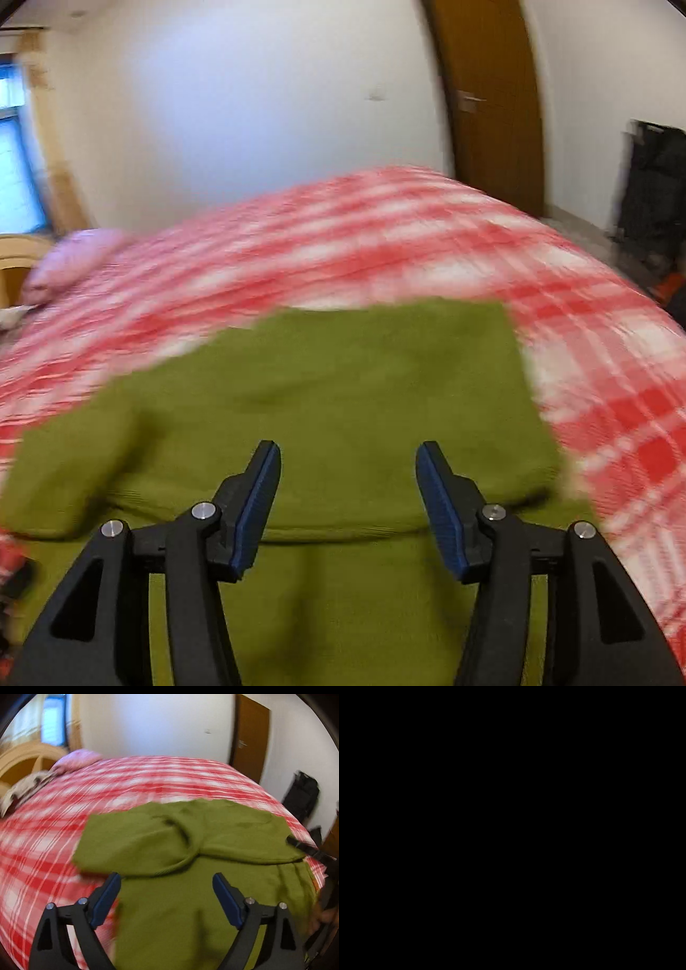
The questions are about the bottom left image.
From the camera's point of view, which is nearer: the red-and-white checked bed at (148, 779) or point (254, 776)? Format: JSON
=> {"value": "red-and-white checked bed at (148, 779)"}
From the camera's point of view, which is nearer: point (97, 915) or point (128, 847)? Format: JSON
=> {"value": "point (97, 915)"}
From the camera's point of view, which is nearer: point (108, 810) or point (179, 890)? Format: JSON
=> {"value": "point (179, 890)"}
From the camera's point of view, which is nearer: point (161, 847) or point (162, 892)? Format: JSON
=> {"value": "point (162, 892)"}
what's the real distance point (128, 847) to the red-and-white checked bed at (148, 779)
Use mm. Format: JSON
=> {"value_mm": 392}
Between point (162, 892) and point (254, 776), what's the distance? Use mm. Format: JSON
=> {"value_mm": 2813}
